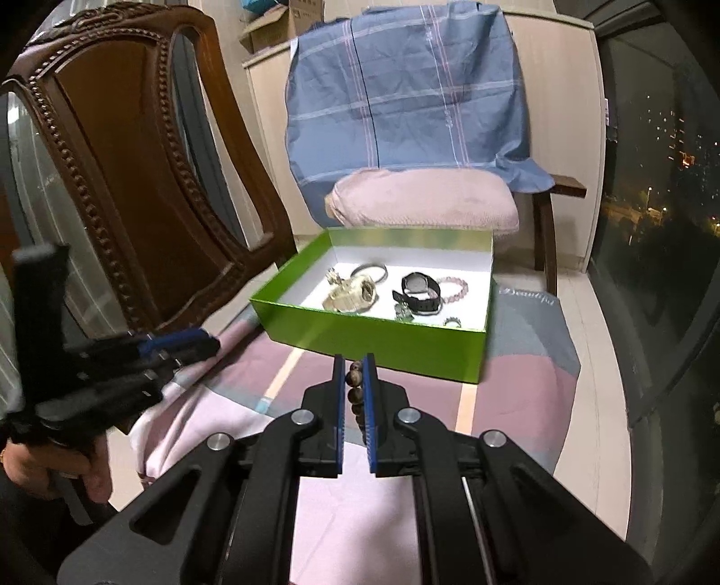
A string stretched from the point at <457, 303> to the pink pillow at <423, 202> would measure twenty-one centimetres.
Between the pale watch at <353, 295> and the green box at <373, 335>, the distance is ten centimetres.
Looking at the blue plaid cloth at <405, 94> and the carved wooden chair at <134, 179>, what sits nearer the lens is the carved wooden chair.
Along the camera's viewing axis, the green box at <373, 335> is twenty-seven centimetres out.
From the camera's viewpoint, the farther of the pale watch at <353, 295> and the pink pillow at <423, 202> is the pink pillow.
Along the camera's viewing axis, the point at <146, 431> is twenty-two centimetres out.
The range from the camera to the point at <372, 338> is twenty-seven centimetres.
